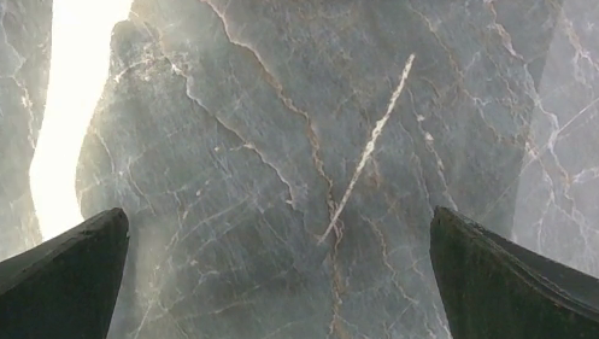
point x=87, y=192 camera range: 160 millimeters
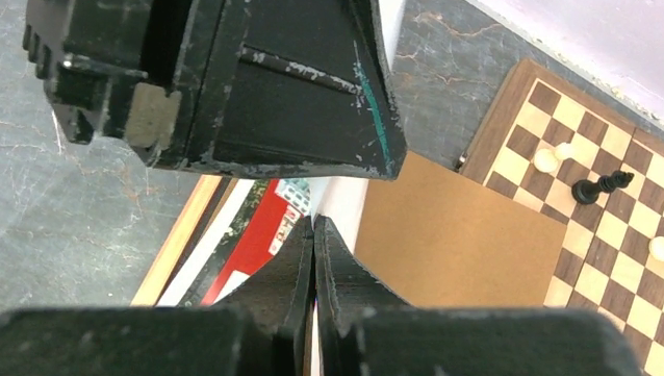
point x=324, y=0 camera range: 104 millimeters
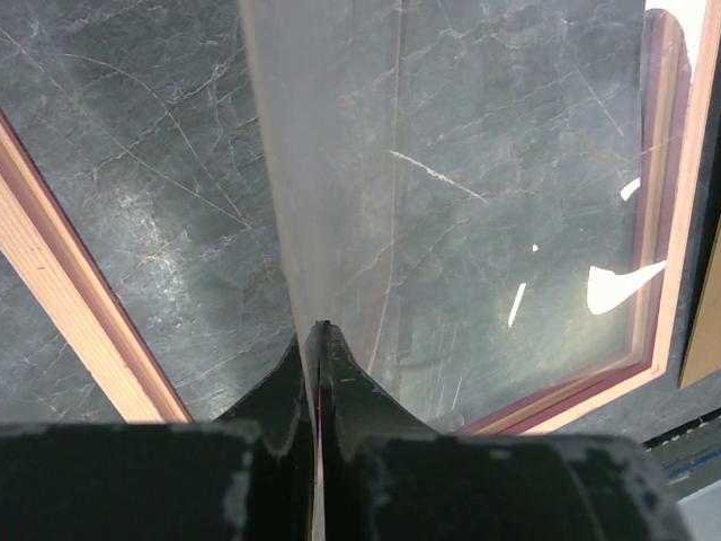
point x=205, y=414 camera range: 262 millimeters
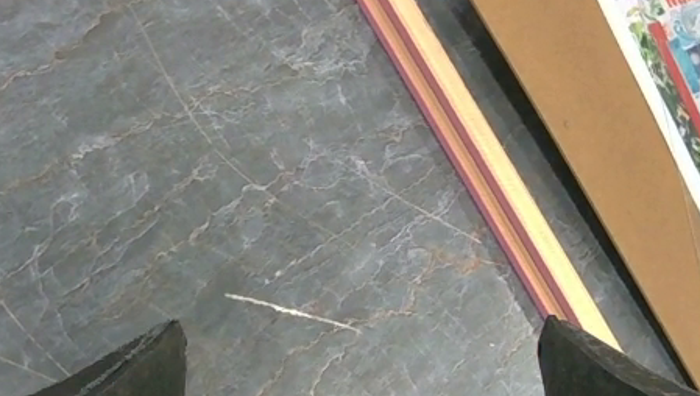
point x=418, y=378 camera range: 339 millimeters
